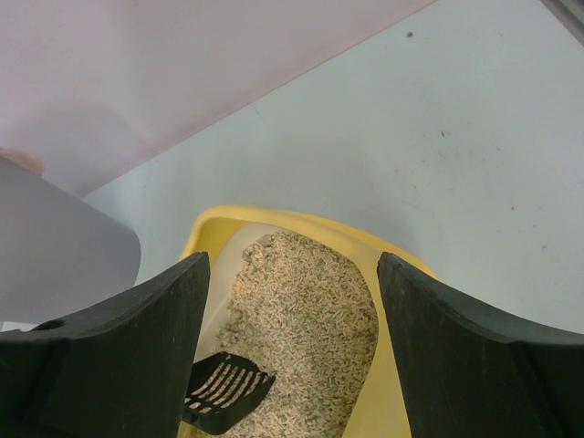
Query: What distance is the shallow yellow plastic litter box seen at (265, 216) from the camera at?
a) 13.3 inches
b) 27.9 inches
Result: a
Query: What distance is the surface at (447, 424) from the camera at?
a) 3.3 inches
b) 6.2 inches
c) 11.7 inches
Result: a
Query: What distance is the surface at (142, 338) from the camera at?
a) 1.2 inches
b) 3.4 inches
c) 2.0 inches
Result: b
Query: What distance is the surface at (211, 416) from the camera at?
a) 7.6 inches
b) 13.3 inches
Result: b
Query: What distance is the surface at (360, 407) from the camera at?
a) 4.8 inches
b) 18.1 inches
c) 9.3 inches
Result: c
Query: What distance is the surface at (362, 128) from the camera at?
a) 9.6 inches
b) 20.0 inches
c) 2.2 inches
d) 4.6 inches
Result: b
